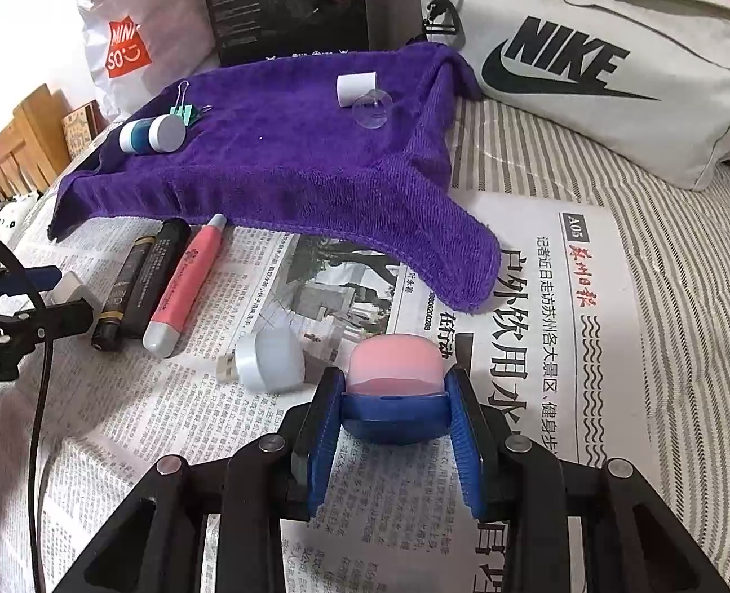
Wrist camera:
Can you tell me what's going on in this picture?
A black and blue gripper is around a pink and blue object above a newspaper-covered surface, with cosmetic-like tubes, a purple towel and a Nike bag nearby.
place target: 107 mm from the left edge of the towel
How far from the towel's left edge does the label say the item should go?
107 mm
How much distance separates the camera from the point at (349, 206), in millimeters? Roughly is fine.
156 millimetres
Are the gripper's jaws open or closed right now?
Partly open, around an object
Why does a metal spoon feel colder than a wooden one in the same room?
Metal conducts heat away from your hand faster than wood does.
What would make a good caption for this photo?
A gripper at work among small items on newspaper and a purple towel.
